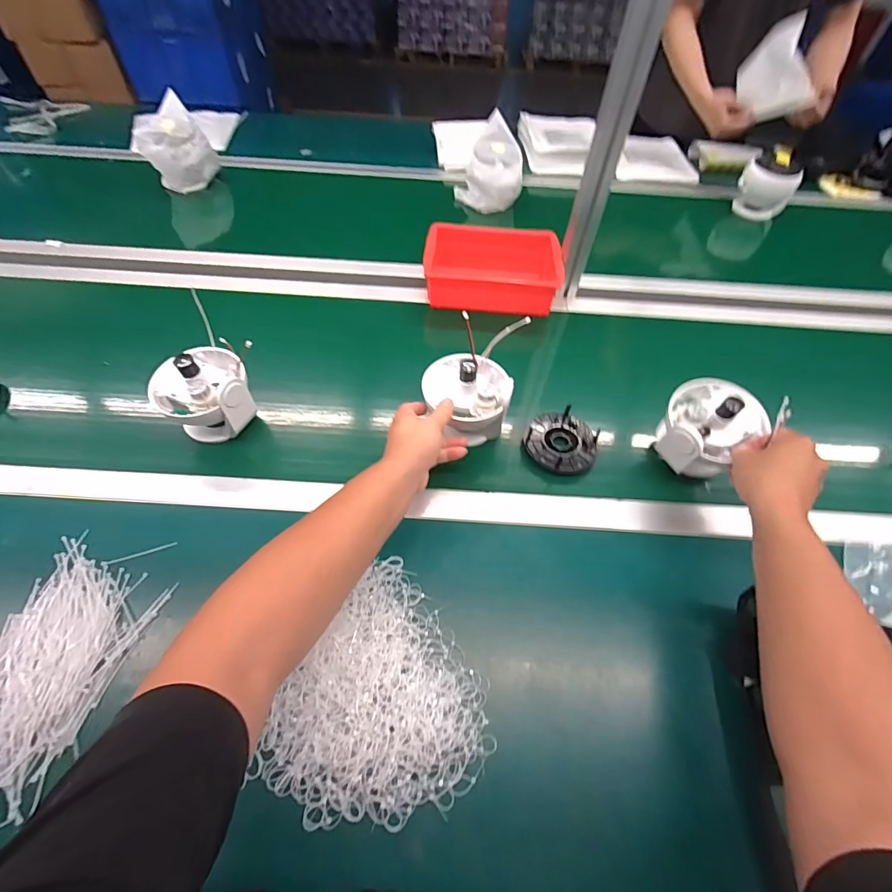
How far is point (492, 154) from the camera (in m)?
0.927
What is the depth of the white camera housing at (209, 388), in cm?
59.3
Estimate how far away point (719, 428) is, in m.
0.512
